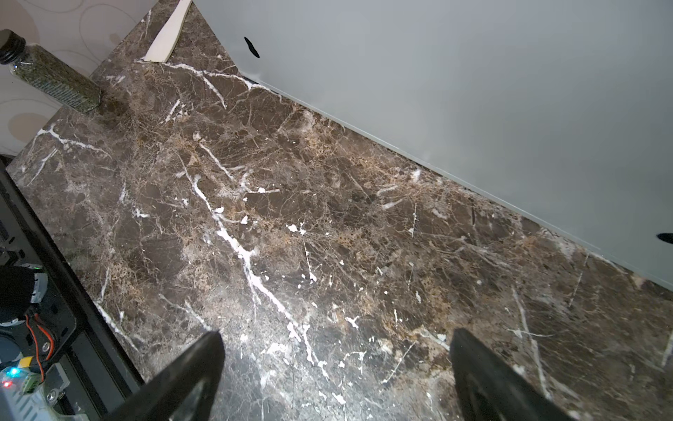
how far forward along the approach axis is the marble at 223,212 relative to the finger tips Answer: approx. 0.199 m
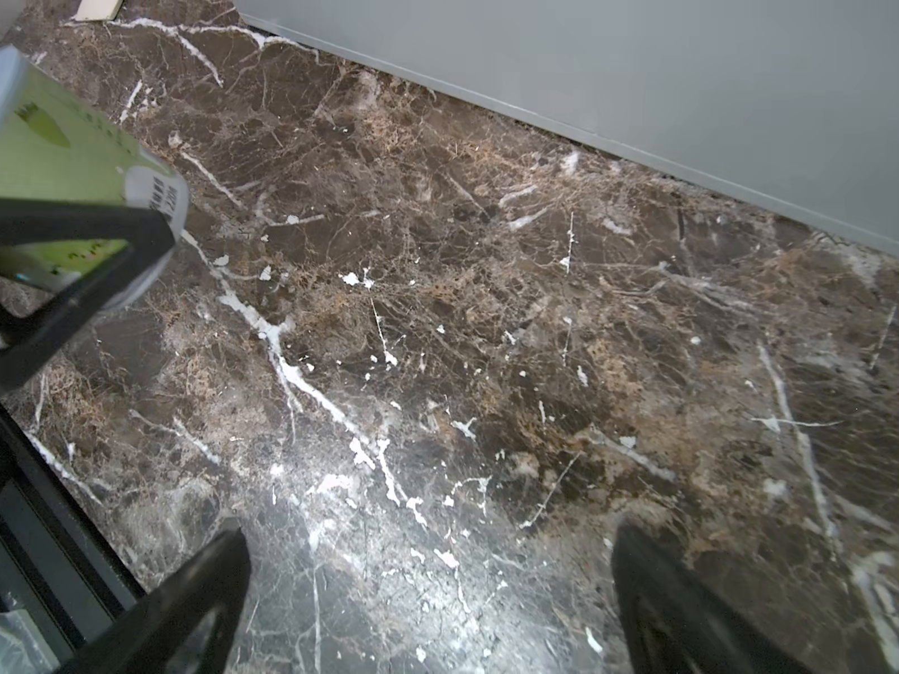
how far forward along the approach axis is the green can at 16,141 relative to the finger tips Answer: approx. 0.075 m
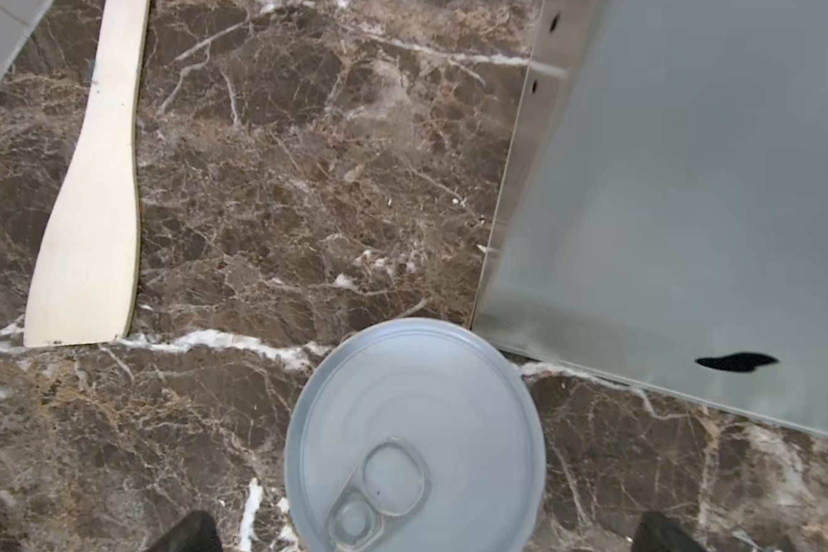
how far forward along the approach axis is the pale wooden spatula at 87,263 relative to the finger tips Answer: approx. 0.128 m
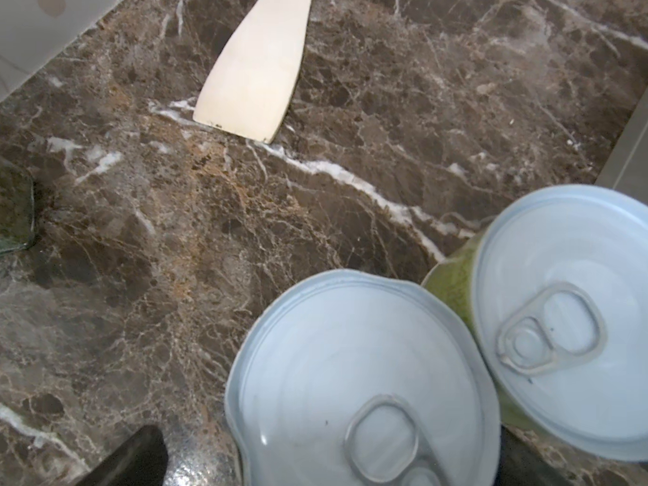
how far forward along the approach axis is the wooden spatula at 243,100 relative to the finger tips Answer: approx. 0.138 m
